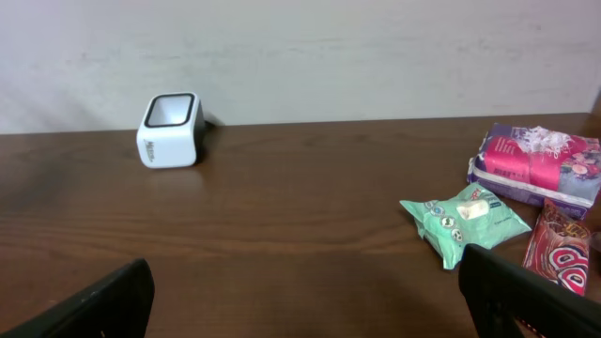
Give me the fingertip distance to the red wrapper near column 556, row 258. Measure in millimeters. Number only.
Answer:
308
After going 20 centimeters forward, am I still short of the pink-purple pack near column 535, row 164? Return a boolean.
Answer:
true
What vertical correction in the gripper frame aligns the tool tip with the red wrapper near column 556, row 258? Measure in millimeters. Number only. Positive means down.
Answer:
123
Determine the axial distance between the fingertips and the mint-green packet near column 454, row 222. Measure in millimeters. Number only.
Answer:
180
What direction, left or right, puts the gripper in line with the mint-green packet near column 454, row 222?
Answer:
right
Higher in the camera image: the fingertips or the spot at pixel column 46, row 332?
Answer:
the fingertips
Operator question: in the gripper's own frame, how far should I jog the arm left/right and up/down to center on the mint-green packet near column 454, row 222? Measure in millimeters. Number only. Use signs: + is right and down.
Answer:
[153, 102]
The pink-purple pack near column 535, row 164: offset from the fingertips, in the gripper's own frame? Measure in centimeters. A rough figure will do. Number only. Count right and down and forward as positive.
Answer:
[28, 7, 25]
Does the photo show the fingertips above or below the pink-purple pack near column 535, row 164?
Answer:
below
